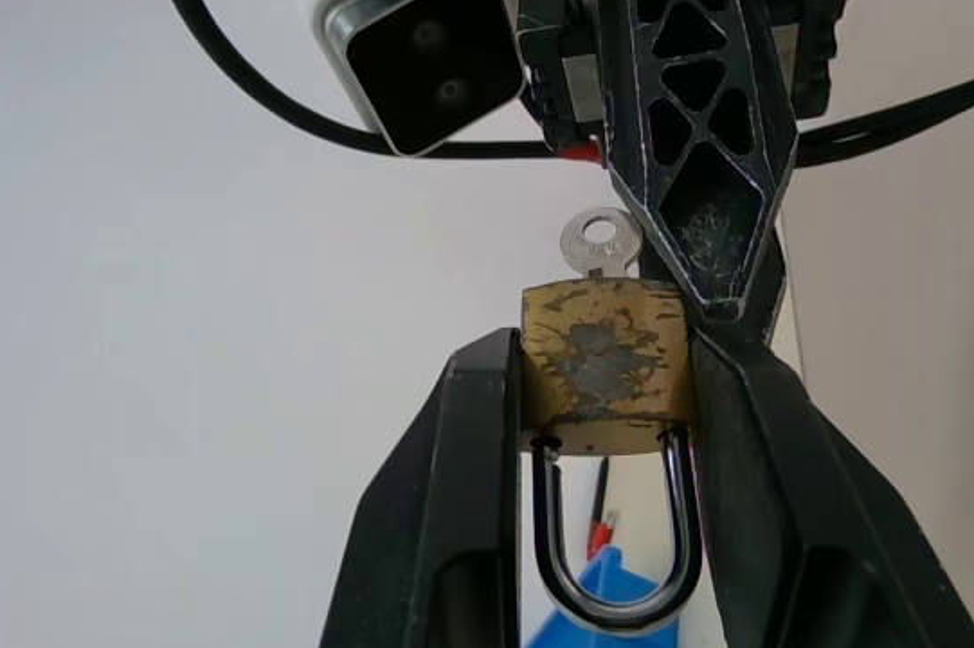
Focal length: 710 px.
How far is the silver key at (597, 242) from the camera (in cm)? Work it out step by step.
True size ≈ 1.2 cm
Opposite edges: (560, 242), (641, 242)
Size in pixels = 641 − 560 = 81 px
Distance = focal length × true size ÷ size in pixels = 710 × 1.2 ÷ 81 = 10.5 cm
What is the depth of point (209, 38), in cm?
17.7
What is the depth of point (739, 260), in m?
0.101
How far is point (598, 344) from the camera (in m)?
0.095
